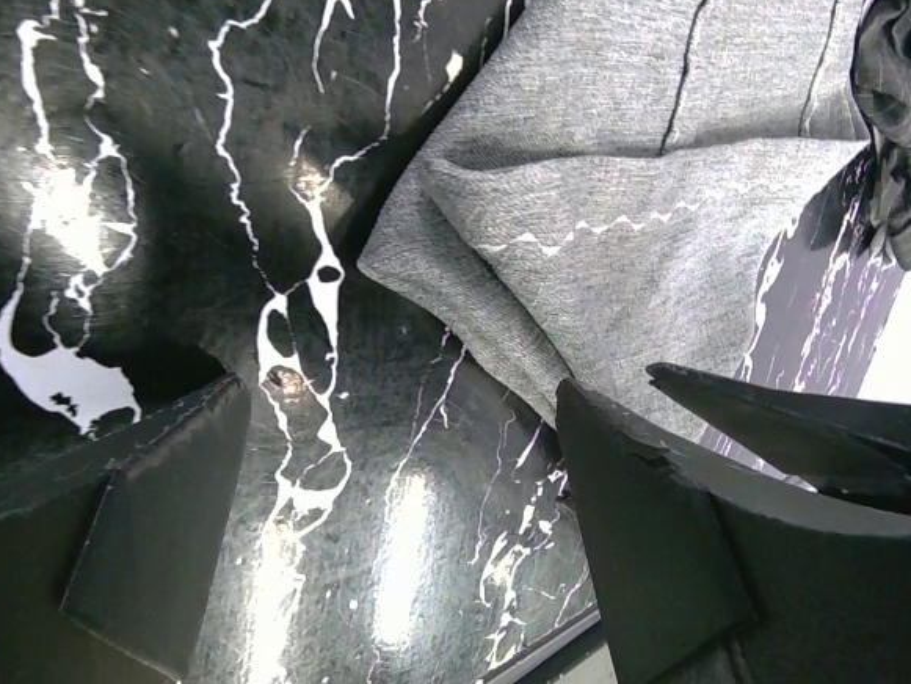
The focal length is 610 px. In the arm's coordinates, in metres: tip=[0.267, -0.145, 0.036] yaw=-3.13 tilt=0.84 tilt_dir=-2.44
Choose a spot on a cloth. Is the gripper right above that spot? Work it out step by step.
Cloth: at (591, 209)
Going straight down, the gripper lands at: (336, 353)
Offset right in the picture ≈ 0.086 m
Offset up in the picture ≈ 0.032 m
Picture right, in the arm's axes = (cos(yaw), sin(yaw)) = (cos(-3.13), sin(-3.13)) = (-1.000, -0.012)
Picture up, in the arm's axes = (-sin(yaw), cos(yaw)) = (0.012, -1.000)
Move = offset right * picture right + offset up * picture up = 0.086 * (-1.000, -0.012) + 0.032 * (0.012, -1.000) = (-0.086, -0.033) m
Goal = tip + move = (0.267, -0.145) + (-0.086, -0.033) = (0.181, -0.178) m
Length of the move = sqrt((-0.086)^2 + (-0.033)^2) = 0.092 m
Lined up (within 0.02 m)? 0.092 >= 0.02, so no
